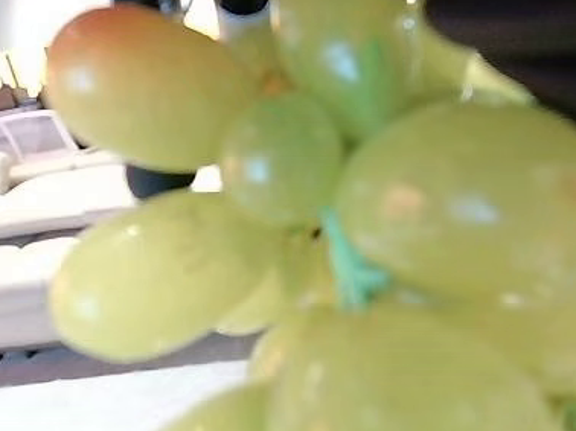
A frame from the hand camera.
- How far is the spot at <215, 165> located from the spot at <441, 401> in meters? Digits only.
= 0.051
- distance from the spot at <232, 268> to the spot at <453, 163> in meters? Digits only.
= 0.038
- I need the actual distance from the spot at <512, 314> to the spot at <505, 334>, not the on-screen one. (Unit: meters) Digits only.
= 0.003
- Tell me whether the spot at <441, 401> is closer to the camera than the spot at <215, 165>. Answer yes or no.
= yes
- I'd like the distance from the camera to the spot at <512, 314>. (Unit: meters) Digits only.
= 0.068
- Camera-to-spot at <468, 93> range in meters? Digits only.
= 0.074
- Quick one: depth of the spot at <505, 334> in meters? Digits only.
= 0.069
